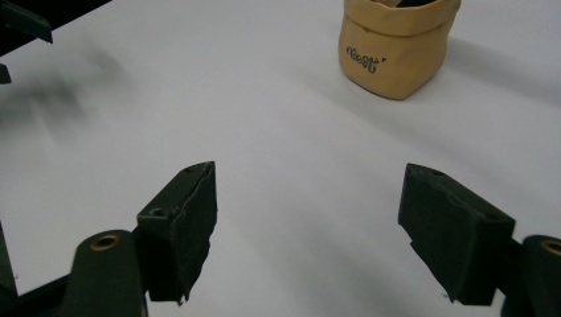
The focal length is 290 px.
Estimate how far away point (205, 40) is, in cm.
34.7
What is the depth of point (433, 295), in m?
0.15
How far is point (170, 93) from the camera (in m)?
0.30
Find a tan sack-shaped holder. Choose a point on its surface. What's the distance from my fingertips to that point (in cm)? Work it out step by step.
Where the fingertips would meet: at (302, 175), depth ≈ 11.2 cm
Tan sack-shaped holder: at (394, 36), depth ≈ 19.1 cm
Ahead = object depth - fingertip depth = 19.1 - 11.2 = 7.9 cm
Right of the fingertips ≈ 6.8 cm
Down from the fingertips ≈ -8.8 cm
Total distance = sqrt(ahead^2 + right^2 + down^2) = sqrt(7.9^2 + 6.8^2 + (-8.8)^2) = 13.6 cm
